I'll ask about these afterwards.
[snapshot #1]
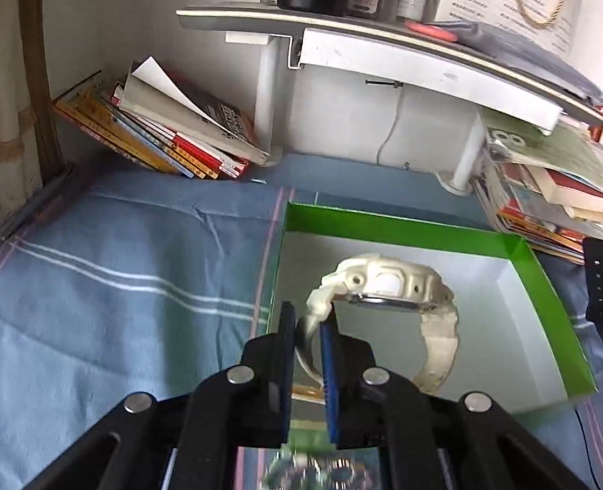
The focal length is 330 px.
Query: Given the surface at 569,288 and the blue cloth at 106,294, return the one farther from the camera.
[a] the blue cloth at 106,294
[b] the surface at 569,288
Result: b
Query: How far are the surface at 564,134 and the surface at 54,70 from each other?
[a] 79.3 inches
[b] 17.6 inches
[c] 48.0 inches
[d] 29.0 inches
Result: d
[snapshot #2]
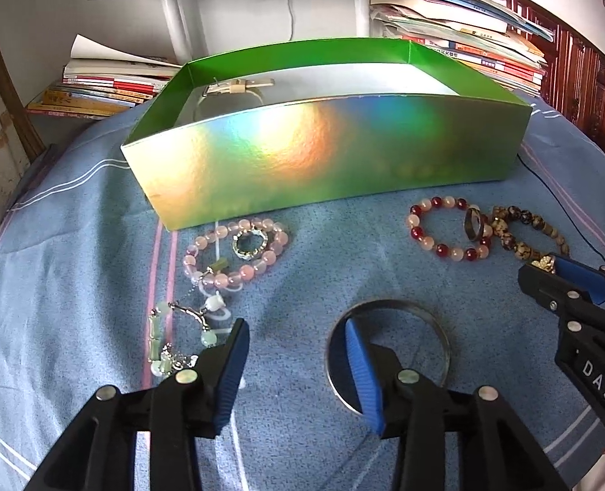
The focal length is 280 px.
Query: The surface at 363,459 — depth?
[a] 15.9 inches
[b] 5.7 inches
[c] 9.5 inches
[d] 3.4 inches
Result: d
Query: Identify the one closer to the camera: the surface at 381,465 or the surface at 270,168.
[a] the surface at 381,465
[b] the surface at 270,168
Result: a
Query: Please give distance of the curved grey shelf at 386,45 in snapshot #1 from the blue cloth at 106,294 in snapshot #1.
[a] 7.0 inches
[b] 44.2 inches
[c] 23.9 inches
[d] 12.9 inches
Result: d
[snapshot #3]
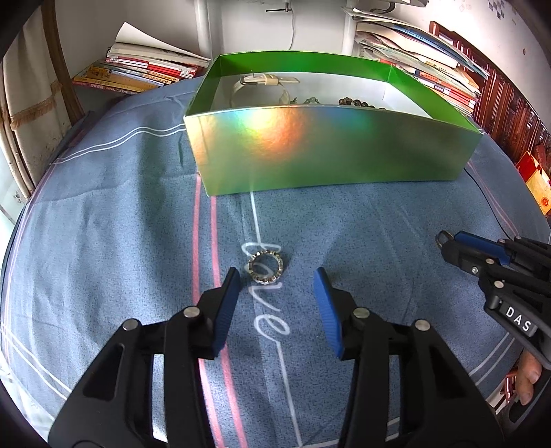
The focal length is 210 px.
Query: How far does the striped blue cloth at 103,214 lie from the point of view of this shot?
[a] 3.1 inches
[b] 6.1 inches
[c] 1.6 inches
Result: b
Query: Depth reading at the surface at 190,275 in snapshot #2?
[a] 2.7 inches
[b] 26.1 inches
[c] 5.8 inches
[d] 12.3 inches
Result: c
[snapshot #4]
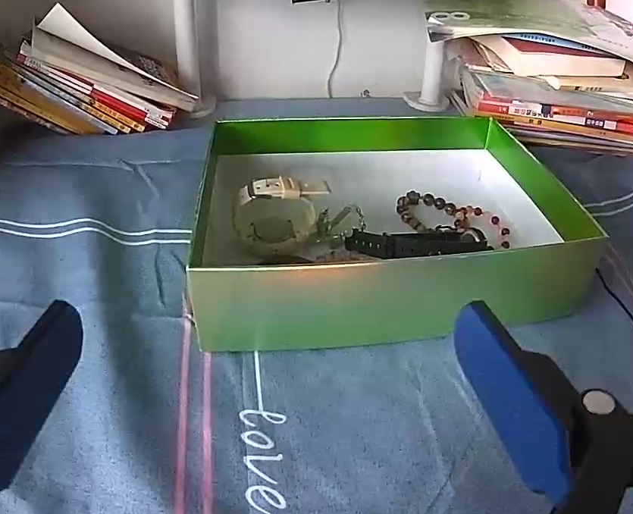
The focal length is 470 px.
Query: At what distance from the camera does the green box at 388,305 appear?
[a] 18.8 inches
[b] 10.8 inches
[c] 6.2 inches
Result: b
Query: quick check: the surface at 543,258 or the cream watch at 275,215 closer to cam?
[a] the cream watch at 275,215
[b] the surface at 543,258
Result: b
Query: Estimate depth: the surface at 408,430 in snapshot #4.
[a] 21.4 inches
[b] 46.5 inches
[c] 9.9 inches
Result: c
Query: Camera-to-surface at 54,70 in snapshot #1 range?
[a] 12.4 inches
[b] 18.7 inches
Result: a
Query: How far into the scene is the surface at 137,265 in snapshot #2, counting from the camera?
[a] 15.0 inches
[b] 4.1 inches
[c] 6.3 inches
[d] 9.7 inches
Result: c
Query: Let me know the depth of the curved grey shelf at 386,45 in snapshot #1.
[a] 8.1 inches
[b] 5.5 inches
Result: a
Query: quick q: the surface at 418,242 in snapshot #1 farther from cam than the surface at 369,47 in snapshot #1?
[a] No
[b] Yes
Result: b
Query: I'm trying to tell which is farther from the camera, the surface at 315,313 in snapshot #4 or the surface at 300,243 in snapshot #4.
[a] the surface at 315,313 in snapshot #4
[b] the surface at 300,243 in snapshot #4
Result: b
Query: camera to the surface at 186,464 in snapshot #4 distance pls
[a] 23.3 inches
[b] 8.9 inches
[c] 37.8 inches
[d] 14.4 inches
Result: b
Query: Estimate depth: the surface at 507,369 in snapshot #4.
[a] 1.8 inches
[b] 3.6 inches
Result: b
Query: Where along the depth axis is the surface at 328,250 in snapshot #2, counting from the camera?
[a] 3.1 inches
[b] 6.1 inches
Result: b
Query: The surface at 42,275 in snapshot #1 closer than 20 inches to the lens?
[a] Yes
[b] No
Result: a
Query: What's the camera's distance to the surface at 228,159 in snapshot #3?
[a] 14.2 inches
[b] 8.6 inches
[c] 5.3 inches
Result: c
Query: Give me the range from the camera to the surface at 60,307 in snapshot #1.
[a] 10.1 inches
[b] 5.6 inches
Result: a
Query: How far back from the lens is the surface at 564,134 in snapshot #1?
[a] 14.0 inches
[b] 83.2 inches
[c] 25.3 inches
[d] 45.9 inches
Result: a
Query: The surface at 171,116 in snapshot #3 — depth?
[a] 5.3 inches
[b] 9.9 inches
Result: b
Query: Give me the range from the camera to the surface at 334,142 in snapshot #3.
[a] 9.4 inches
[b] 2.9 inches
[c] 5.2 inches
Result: c
